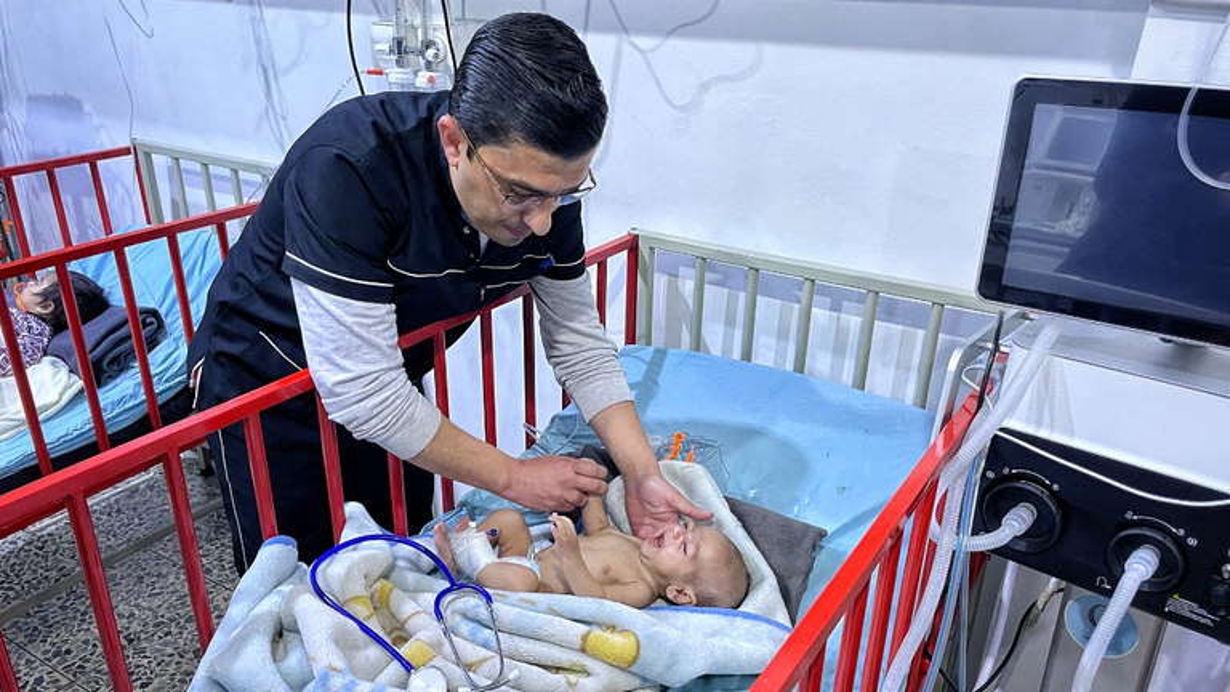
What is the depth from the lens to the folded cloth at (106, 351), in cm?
249.6
